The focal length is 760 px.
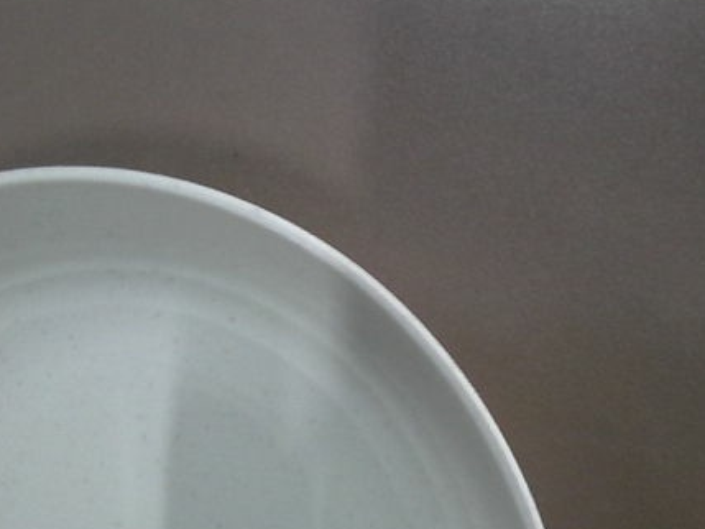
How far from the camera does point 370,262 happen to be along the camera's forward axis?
0.572ft

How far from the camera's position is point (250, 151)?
0.181m

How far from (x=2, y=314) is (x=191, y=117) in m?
0.063

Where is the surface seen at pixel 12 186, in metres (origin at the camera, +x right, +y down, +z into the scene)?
(-0.070, -0.016, 0.164)

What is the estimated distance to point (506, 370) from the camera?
0.167 m

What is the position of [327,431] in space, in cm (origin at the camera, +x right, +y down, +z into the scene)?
(-0.5, 3.7, 16.8)

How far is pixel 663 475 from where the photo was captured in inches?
6.28

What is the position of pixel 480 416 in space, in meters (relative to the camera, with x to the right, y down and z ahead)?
(0.025, 0.030, 0.146)

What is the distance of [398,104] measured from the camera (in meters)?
0.175

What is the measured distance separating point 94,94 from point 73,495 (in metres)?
0.095

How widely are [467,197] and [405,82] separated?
0.100ft

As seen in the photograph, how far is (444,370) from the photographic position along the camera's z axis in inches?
5.90

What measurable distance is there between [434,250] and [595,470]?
0.060m

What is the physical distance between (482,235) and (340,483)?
0.208ft

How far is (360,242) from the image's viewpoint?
0.574 ft

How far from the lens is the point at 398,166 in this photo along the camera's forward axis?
174 millimetres

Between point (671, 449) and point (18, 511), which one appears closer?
point (671, 449)

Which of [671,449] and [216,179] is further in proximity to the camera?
[216,179]

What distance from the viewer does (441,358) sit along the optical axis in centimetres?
15.0

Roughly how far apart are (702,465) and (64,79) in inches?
6.79
